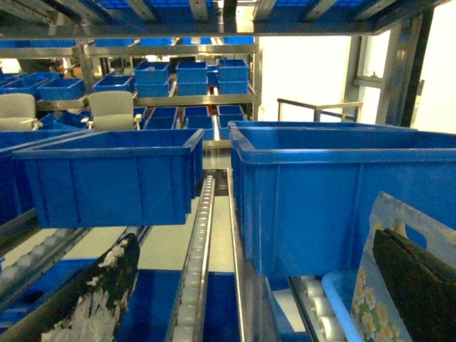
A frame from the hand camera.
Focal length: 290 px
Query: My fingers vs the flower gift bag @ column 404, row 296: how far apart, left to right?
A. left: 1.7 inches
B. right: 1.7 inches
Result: B
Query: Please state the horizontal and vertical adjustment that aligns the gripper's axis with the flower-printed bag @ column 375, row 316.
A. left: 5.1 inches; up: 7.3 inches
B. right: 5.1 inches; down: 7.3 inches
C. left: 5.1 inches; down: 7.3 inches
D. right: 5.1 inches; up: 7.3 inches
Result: B
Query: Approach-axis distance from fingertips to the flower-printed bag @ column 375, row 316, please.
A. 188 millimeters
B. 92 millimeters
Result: B
